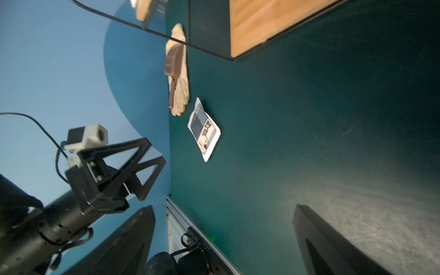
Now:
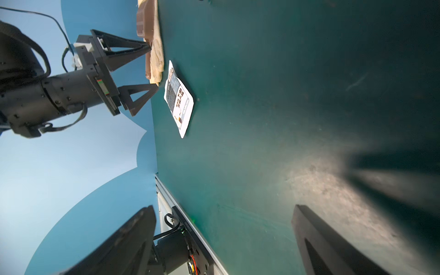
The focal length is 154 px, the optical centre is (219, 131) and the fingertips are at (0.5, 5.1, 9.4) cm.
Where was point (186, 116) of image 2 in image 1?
[212, 143]
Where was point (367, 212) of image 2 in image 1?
[361, 214]
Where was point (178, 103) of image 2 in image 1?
[204, 132]
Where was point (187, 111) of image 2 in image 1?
[213, 139]
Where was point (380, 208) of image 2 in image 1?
[370, 210]
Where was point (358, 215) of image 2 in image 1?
[356, 217]
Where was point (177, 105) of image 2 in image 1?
[203, 134]
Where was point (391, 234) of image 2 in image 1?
[377, 227]
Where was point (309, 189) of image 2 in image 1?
[321, 201]
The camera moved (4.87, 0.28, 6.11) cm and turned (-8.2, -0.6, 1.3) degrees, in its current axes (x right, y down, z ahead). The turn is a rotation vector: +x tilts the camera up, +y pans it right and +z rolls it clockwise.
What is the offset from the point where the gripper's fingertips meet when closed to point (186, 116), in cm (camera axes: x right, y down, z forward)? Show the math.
Match in image 1: (212, 143)
Lens distortion: small
Corrected for the turn = (212, 143) rotated by (8.2, 0.6, -1.3) degrees = (214, 121)
Parallax in x = 214 − 186 = 28 px
Pixels from centre = 214 − 219 = -5 px
Depth = (focal length × move right − pixels from centre × move ahead) / parallax = (154 × 4.87 − (-5) × 6.11) / 28 = (749.98 − (-30.55)) / 28 = 780.53 / 28 = 27.9 cm
Right of the camera ≈ -6.0 cm
Down from the camera ≈ -2.5 cm
From the fingertips = (right, down, depth) − fingertips = (-6.0, -2.5, 27.9) − (0.5, 5.1, 9.4) = (-6.5, -7.6, 18.5) cm
If I closed now, would that point be between the fingertips? no
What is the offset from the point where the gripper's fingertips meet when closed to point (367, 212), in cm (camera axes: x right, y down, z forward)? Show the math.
Match in image 1: (361, 214)
Lens distortion: small
Corrected for the turn = (361, 214) rotated by (8.2, 0.6, -1.3) degrees = (357, 185)
Parallax in y = 185 − 212 = -27 px
Pixels from centre = 185 − 131 = 54 px
Depth = (focal length × move down − pixels from centre × move ahead) / parallax = (154 × 0.28 − 54 × 6.11) / (-27) = (43.12 − 329.94) / (-27) = -286.82 / (-27) = 10.6 cm
Right of the camera ≈ 10.2 cm
Down from the camera ≈ 5.3 cm
From the fingertips = (right, down, depth) − fingertips = (10.2, 5.3, 10.6) − (0.5, 5.1, 9.4) = (9.7, 0.2, 1.2) cm
If I closed now, would that point be between the fingertips? no
